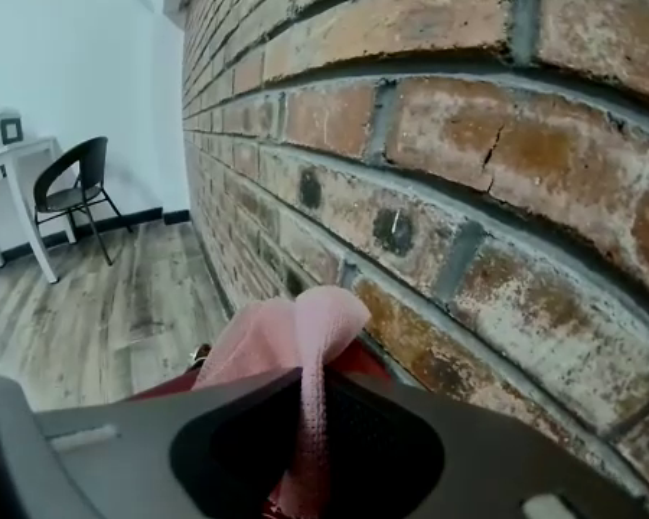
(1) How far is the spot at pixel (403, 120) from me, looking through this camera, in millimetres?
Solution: 98
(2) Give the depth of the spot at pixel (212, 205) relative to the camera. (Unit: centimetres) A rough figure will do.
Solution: 59
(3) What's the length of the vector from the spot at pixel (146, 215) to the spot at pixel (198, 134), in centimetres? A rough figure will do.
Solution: 117
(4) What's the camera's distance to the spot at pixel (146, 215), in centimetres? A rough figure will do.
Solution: 134
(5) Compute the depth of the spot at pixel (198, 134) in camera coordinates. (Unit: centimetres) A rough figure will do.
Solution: 61
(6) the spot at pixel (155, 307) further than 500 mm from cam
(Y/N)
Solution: Y
